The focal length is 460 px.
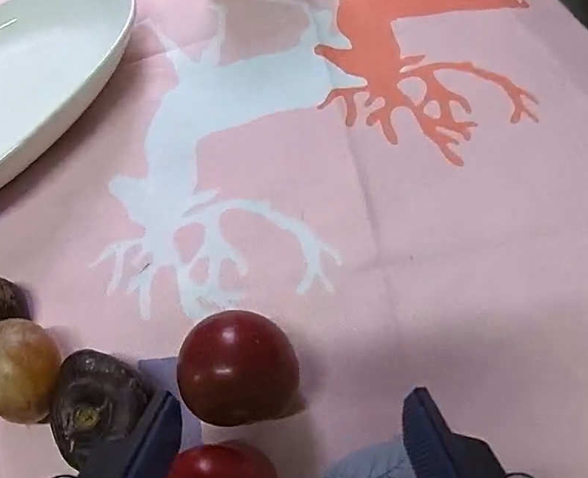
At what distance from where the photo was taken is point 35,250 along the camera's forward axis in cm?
20.4

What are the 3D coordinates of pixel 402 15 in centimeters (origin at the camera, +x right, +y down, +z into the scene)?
(6.7, -14.1, 25.6)

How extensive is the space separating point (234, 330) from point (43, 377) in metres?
0.078

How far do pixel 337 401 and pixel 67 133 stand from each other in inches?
8.35

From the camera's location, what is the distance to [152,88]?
256mm

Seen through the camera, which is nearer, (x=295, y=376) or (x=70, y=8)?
(x=295, y=376)

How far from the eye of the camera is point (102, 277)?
19.2 centimetres

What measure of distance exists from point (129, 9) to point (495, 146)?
9.21 inches

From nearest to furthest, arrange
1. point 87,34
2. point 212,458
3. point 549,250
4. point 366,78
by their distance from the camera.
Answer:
point 212,458
point 549,250
point 366,78
point 87,34

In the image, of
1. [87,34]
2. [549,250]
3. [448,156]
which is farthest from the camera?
[87,34]

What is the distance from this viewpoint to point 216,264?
187 millimetres

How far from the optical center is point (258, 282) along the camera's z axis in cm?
18.1

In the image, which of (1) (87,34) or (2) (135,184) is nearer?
(2) (135,184)

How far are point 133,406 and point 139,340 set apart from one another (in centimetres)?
3.8

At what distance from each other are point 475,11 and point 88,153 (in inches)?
9.84

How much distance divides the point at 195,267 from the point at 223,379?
2.55 inches

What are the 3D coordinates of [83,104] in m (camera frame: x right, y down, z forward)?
(-0.114, -0.076, 0.223)

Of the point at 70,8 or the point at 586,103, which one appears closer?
the point at 586,103

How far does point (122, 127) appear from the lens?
0.241 m

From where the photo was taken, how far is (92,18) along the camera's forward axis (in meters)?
0.298

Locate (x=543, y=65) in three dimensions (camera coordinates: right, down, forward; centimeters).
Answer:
(14.3, -10.4, 22.3)

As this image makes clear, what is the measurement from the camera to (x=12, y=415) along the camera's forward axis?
0.463ft

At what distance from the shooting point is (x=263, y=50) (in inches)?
10.12
